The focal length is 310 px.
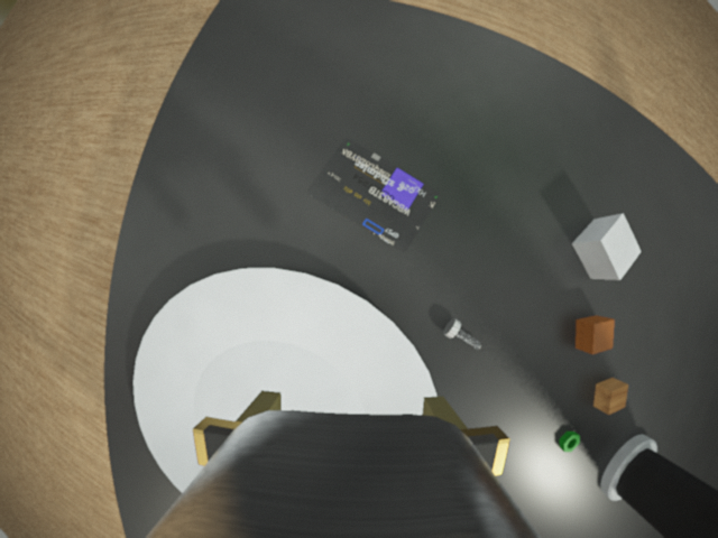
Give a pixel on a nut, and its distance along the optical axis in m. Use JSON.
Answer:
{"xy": [570, 443], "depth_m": 0.228}

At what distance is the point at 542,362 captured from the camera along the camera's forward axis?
0.230 metres

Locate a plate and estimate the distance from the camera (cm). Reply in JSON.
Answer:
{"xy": [268, 351], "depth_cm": 22.5}

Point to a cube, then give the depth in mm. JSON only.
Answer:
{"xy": [607, 248], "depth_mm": 191}

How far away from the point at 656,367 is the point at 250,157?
48.0 centimetres

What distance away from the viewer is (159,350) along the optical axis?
0.212 meters

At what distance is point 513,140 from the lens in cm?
22.9

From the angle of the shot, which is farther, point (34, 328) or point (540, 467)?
point (34, 328)

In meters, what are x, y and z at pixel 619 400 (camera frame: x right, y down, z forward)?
(0.251, 0.127, 0.206)

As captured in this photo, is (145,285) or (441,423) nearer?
(441,423)

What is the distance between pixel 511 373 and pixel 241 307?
222 mm

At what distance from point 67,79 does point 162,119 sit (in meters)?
1.695

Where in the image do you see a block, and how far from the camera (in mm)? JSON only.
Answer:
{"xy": [595, 334], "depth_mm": 203}

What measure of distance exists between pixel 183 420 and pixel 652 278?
1.601ft

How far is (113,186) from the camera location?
88.3 cm

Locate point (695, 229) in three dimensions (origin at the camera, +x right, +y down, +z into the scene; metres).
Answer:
(0.436, -0.052, 0.231)

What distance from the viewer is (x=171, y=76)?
88.2 cm

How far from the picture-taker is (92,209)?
34.75 inches

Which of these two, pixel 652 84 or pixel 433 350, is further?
pixel 652 84

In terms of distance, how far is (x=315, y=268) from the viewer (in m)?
0.229

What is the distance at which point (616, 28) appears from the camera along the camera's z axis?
0.892 meters

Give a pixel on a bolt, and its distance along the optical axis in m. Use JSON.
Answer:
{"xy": [461, 334], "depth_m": 0.220}
